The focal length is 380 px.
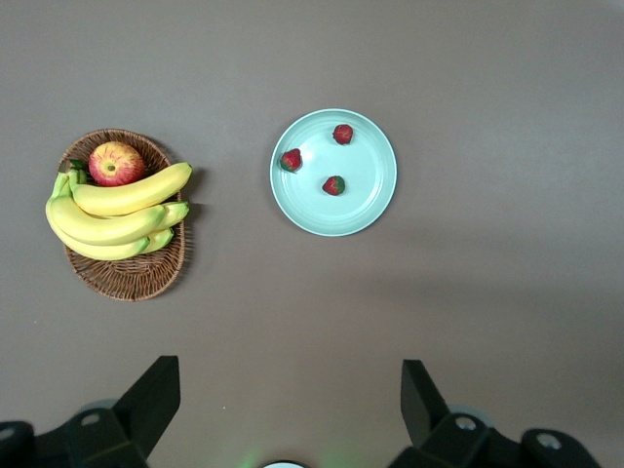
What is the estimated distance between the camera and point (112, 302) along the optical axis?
669 mm

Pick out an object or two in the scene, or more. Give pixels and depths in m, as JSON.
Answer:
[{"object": "plate", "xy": [366, 200], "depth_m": 0.619}]

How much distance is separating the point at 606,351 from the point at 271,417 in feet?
1.999

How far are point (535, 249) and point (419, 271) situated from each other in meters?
0.197

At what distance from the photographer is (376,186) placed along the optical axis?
0.613m

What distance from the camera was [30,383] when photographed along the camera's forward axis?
70.0cm

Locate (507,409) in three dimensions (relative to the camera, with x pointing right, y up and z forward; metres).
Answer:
(0.349, -0.310, 0.680)

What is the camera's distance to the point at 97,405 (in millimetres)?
702

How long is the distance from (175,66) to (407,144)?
1.281ft

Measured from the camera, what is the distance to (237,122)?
609 mm

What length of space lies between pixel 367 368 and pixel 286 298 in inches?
7.58

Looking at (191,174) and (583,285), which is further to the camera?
(583,285)

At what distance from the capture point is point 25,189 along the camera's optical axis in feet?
2.093

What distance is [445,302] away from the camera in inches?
25.61

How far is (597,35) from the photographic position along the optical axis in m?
0.571

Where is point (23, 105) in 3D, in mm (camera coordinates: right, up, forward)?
(-477, 217, 613)

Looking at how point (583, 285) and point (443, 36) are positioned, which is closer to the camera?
point (443, 36)

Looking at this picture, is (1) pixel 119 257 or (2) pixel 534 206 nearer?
(1) pixel 119 257
